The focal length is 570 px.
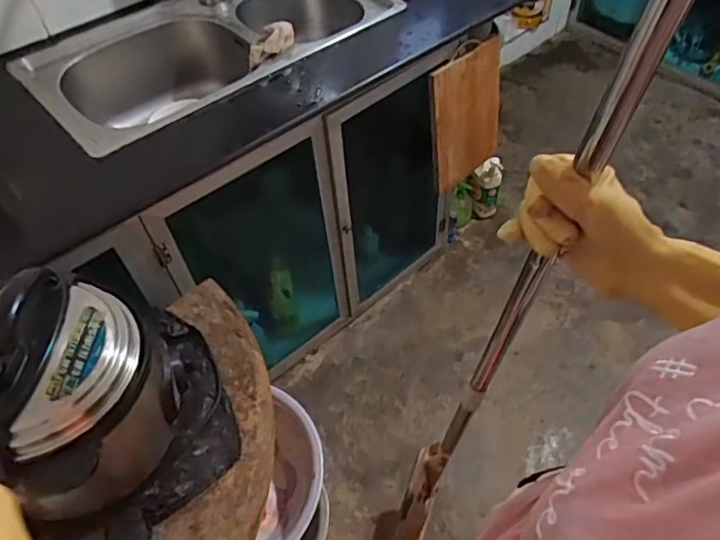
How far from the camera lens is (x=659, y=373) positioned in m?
0.297

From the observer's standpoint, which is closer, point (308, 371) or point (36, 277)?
point (36, 277)

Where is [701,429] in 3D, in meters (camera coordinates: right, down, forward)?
(0.149, 0.069, 0.240)

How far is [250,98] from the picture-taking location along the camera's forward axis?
118.8 centimetres

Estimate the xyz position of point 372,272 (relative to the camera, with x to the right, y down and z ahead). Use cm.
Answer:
(4.3, 0.9, 192.3)

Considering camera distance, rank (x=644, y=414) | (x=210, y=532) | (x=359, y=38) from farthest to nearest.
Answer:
(x=359, y=38) → (x=210, y=532) → (x=644, y=414)

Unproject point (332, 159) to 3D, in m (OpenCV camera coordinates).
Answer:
(-0.059, -0.240, 1.239)

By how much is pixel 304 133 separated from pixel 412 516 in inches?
30.61

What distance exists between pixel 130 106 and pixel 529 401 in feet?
4.314

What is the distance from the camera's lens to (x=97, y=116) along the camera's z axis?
1424 millimetres

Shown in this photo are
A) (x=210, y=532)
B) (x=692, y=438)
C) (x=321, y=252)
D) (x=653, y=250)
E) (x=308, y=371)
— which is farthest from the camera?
(x=321, y=252)

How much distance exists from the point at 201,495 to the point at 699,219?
6.065 feet

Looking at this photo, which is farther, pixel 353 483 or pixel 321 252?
pixel 321 252

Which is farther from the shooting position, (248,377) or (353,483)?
(353,483)

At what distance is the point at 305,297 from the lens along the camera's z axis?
170.8 centimetres

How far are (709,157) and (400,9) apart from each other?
60.36 inches

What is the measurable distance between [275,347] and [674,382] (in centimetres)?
133.2

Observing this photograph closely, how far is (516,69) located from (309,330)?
5.639 feet

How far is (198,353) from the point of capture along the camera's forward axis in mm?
954

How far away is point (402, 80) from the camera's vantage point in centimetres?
117.9

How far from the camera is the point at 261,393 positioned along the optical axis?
923mm

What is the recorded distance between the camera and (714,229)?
1902 millimetres

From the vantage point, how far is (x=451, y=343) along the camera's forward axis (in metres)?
1.666
